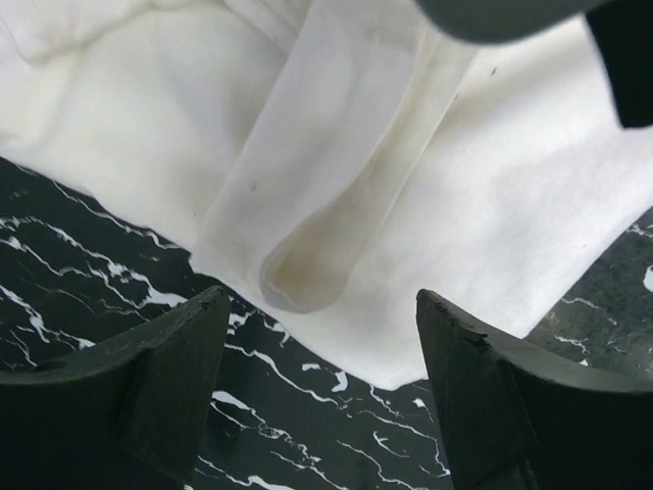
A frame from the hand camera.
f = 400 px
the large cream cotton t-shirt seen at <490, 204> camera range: 16 centimeters
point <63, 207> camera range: 23 centimeters
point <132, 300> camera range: 25 centimeters
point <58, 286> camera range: 25 centimeters
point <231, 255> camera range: 19 centimeters
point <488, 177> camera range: 16 centimeters
